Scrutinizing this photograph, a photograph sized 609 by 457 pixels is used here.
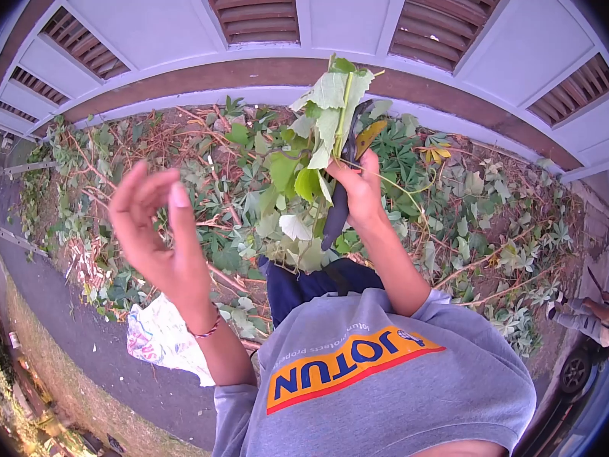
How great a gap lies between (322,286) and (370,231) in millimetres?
270

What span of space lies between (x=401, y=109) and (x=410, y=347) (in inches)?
55.96

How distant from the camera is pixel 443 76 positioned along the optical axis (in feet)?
2.78

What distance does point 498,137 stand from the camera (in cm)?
113.7

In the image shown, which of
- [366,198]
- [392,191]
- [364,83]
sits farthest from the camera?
[392,191]

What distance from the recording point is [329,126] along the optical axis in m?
0.22

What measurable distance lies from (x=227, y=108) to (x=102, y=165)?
124.0cm

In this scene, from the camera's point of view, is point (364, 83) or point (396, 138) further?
point (396, 138)

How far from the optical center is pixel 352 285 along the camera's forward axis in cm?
45.8

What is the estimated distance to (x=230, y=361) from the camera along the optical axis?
273mm

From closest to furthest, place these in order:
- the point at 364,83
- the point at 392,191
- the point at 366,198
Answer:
the point at 364,83, the point at 366,198, the point at 392,191

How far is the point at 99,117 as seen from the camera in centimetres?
133.0

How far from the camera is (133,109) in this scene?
132.7cm

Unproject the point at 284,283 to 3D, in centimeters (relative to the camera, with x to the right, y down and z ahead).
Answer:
(-5.4, 15.1, 63.9)

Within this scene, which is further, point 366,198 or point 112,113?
point 112,113

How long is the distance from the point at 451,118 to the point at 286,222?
147.5 centimetres

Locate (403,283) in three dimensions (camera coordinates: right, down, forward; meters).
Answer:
(0.150, 0.083, 0.328)

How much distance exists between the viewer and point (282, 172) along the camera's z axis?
0.928ft

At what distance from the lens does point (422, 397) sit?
0.509 feet

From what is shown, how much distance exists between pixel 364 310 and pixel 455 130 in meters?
1.58

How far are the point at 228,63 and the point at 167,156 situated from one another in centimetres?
82.7

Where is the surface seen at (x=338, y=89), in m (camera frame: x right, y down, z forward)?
(0.034, -0.134, 0.197)
